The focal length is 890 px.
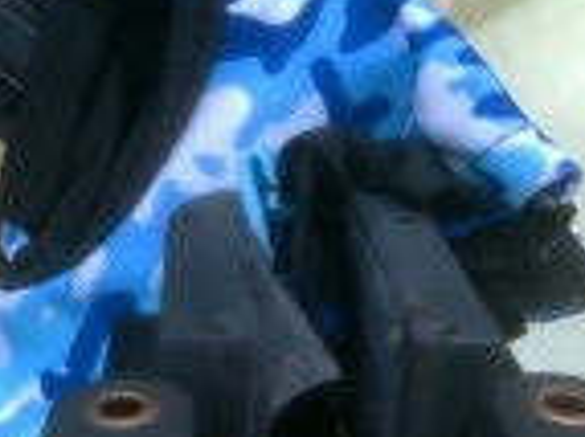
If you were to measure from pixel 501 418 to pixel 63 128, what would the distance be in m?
0.104

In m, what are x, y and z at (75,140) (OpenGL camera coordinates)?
(-0.038, 0.013, -0.151)

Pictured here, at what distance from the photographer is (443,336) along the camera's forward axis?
69 millimetres

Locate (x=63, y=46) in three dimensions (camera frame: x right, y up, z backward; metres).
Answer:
(-0.039, 0.029, -0.147)

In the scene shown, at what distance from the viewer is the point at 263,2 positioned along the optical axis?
138 mm

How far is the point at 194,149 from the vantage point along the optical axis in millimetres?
136

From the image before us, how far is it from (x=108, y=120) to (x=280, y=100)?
0.112ft

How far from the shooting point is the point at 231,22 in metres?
0.138

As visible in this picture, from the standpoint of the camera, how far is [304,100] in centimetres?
12.5

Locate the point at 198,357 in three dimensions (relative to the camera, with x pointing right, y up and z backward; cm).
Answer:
(-0.7, -1.0, -6.6)

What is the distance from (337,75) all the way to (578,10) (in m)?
0.239

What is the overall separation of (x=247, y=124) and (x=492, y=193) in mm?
50

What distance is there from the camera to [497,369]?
0.070 m

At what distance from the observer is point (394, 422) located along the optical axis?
71mm

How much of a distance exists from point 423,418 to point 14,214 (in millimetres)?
108

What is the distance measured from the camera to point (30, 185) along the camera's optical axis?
15.4 cm

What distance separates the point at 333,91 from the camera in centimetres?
12.2
